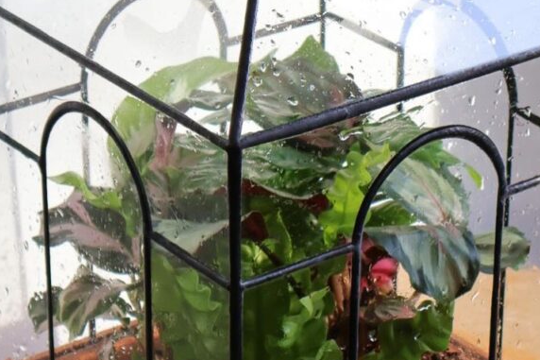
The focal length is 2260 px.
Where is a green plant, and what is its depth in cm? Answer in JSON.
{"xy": [275, 235], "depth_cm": 104.0}
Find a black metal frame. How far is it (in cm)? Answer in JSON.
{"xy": [277, 133], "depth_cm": 97.6}
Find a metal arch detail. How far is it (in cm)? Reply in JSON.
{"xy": [146, 261], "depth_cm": 104.4}
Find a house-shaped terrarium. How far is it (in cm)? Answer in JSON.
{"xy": [283, 226], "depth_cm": 104.0}
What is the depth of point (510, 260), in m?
1.10
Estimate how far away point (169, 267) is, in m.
1.04
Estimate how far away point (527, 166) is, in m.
1.11
